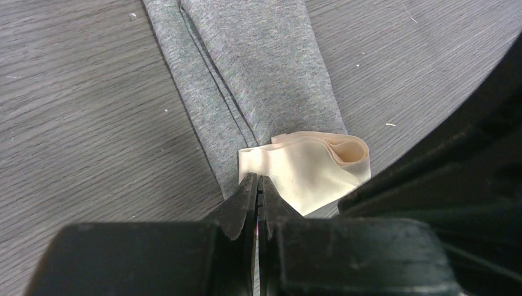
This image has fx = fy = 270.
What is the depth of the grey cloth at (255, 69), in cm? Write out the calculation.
Real size ≈ 8.6 cm
Opposite edges: (183, 100), (316, 44)
Size in the image = √((316 − 183)² + (100 − 44)²) = 144 px
Distance = focal length × real size ÷ size in the image = 270 × 8.6 ÷ 144 = 16.1 cm
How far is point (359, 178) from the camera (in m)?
0.15
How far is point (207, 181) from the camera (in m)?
0.15
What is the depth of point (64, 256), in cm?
3.2
